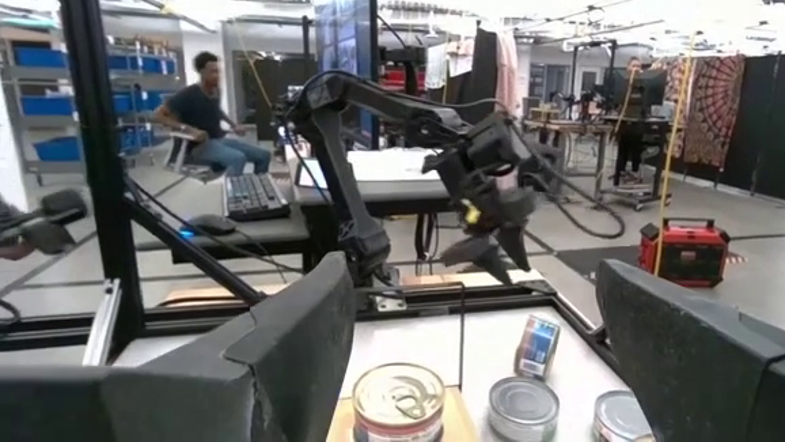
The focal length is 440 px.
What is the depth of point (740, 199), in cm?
511.0
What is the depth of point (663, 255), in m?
2.839
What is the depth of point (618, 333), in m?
0.096
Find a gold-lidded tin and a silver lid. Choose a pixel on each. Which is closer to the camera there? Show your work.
Gold-lidded tin: at (399, 388), depth ≈ 41.0 cm
Silver lid: at (523, 400), depth ≈ 54.3 cm
Depths: 41.0 < 54.3
Answer: gold-lidded tin
